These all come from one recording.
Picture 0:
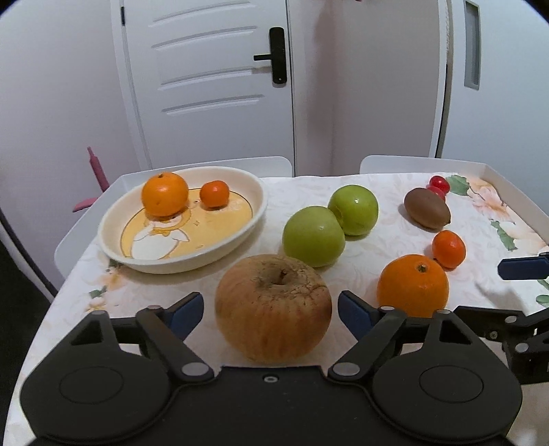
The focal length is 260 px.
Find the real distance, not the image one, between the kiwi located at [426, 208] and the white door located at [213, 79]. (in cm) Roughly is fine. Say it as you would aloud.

one hundred ten centimetres

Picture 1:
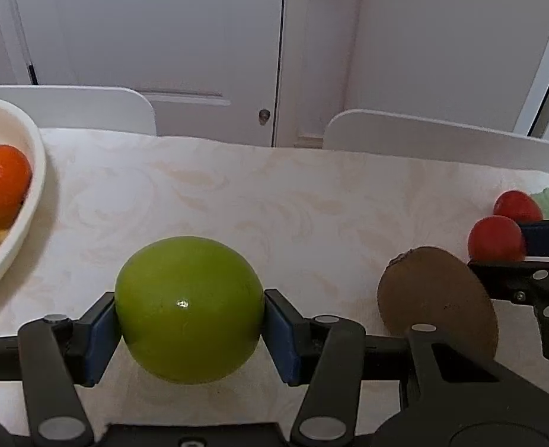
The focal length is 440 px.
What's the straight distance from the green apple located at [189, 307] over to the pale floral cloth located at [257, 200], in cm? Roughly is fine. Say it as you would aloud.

thirteen centimetres

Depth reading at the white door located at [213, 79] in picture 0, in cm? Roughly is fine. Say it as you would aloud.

ninety-nine centimetres

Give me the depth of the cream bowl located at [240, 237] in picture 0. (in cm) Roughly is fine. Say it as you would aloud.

twenty-three centimetres

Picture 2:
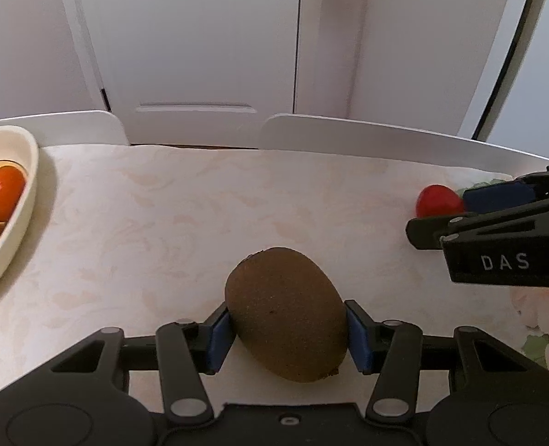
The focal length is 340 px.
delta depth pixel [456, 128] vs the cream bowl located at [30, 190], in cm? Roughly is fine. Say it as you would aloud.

eleven centimetres

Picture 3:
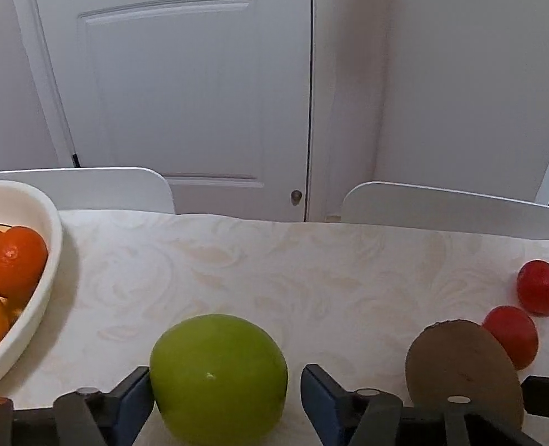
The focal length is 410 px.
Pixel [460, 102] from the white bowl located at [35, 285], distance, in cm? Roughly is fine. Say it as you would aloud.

fifty-three centimetres

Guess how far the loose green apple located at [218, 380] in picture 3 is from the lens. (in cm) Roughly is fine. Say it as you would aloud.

twelve centimetres

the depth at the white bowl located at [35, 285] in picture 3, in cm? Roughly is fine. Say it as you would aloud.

eighteen centimetres

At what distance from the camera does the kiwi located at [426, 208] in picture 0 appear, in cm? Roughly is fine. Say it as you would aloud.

twenty-five centimetres

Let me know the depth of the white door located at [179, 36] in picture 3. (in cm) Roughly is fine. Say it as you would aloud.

one hundred two centimetres

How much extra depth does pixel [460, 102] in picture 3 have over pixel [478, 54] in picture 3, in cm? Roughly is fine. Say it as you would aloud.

seven centimetres

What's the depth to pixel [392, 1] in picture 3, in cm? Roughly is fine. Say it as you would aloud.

eighty-nine centimetres

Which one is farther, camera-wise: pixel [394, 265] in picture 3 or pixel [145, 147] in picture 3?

pixel [145, 147] in picture 3

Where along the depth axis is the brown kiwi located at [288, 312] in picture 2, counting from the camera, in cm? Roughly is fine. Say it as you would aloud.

thirteen centimetres

